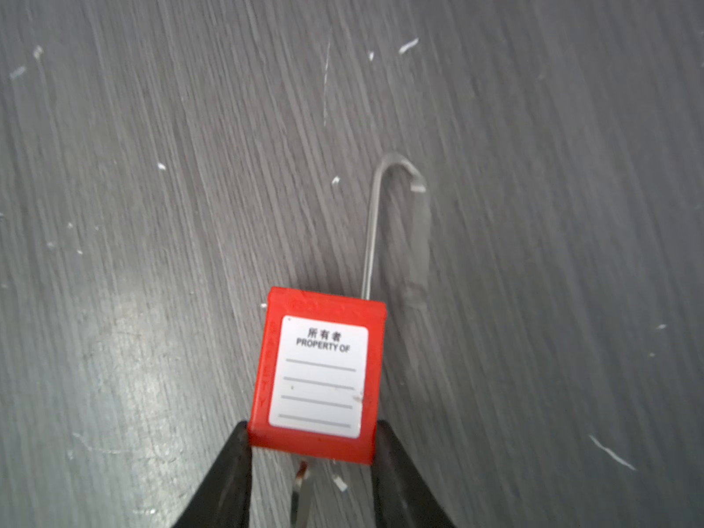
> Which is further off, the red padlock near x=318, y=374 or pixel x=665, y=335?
pixel x=665, y=335
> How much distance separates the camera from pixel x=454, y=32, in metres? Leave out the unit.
0.144
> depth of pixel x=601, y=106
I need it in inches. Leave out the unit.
6.1
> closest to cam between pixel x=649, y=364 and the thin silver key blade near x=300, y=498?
thin silver key blade near x=300, y=498
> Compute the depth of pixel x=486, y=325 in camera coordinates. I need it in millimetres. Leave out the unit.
135
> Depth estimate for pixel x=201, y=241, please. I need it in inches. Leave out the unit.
4.5
